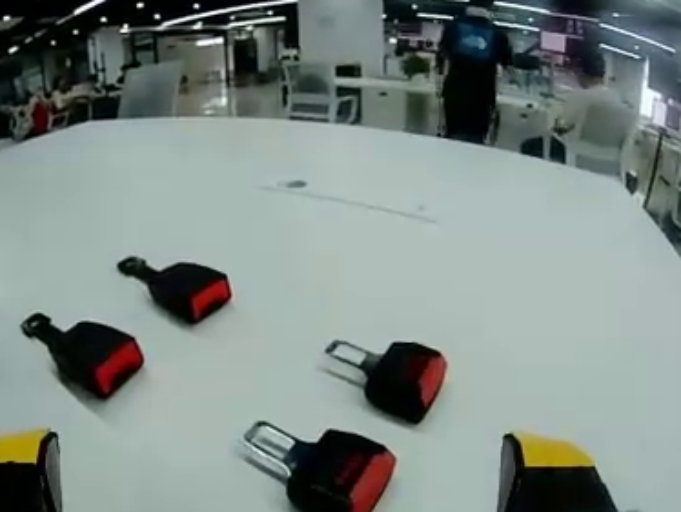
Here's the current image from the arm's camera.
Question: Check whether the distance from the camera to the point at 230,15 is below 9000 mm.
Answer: Yes.

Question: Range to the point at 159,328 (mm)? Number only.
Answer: 312

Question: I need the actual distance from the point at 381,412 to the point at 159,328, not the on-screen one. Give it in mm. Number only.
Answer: 205

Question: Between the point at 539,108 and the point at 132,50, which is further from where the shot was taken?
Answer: point at 132,50

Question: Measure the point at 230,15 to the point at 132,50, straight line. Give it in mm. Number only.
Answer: 1799

